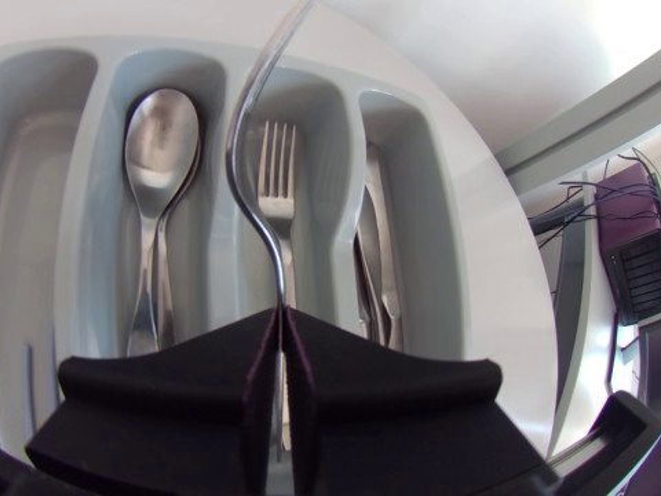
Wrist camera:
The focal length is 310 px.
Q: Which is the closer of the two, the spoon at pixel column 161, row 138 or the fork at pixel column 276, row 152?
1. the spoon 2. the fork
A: 1.
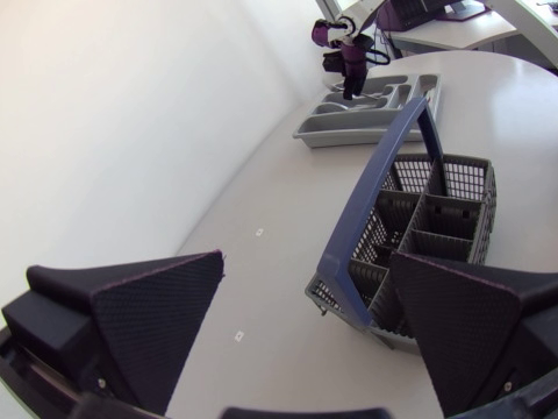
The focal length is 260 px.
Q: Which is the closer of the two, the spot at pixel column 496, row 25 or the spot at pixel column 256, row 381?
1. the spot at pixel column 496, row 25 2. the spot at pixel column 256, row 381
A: 2.
